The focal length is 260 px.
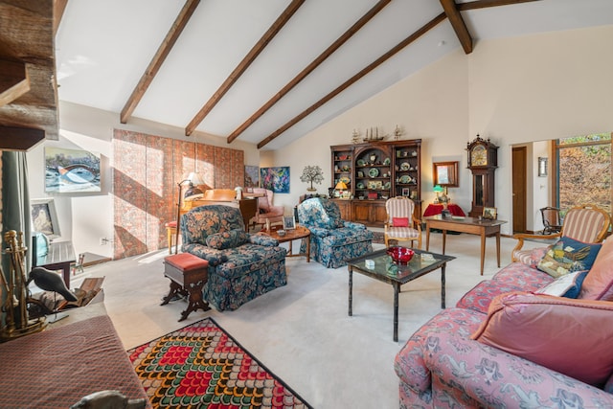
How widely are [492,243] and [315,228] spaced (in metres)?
3.73

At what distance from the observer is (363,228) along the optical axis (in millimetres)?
4387

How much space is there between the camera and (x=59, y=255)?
2695 millimetres

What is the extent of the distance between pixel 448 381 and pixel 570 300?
1.74ft

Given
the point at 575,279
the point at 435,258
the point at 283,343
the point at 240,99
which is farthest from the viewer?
the point at 240,99

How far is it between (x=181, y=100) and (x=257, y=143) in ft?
10.4

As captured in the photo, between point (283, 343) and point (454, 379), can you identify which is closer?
point (454, 379)

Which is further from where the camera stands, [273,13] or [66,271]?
[273,13]

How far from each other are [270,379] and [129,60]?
175 inches

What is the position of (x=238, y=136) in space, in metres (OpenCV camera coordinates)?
(-1.86, -1.87, 7.16)

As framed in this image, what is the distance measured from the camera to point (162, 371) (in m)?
1.78

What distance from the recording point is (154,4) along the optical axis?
3080 mm

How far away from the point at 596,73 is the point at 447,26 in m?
2.66

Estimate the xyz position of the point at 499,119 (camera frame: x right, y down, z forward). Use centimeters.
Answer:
(419, -185, 564)

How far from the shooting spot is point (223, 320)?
8.04 feet

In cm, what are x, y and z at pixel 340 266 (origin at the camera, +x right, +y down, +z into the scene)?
(52, 94, 394)

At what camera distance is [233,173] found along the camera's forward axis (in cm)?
693

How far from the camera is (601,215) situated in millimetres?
2650

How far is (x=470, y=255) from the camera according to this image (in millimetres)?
4453

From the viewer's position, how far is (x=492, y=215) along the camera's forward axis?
4070mm

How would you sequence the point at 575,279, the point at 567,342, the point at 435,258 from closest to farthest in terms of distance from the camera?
the point at 567,342, the point at 575,279, the point at 435,258

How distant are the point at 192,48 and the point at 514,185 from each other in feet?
24.7

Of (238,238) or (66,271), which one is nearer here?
(66,271)
